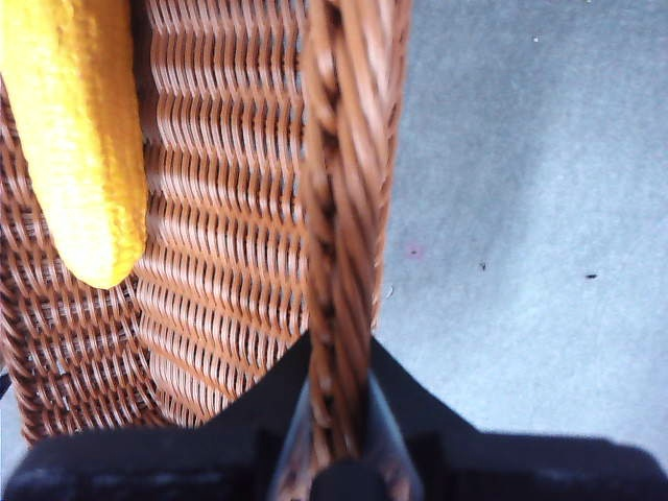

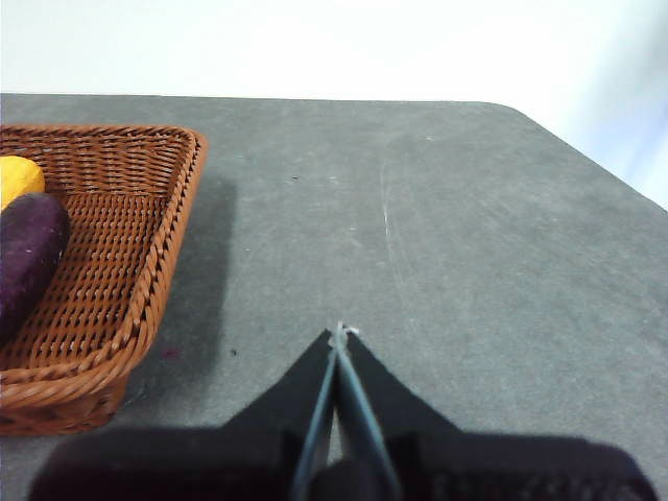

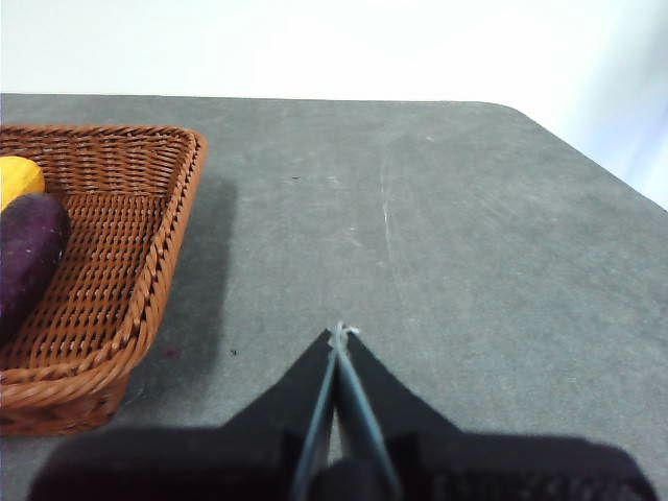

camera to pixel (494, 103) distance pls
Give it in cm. 78.6 cm.
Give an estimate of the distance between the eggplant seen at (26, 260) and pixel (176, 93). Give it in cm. 48.9 cm.
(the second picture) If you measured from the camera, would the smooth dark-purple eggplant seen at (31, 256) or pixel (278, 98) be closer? The smooth dark-purple eggplant seen at (31, 256).
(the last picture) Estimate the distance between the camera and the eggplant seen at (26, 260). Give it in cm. 26.9 cm.
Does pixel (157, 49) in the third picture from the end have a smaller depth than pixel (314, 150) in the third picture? Yes.
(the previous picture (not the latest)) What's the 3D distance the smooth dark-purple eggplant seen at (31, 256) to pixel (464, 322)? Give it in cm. 27.4 cm.
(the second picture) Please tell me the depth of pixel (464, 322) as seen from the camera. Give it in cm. 32.6 cm.
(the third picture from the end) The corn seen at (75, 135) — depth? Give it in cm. 18.0 cm.
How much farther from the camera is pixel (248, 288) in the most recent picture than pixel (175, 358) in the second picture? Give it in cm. 5.9 cm.
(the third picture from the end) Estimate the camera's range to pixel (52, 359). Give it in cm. 22.8 cm.
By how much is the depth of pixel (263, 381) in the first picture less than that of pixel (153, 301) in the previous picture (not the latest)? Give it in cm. 13.2 cm.
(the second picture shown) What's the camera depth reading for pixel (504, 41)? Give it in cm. 70.8 cm.
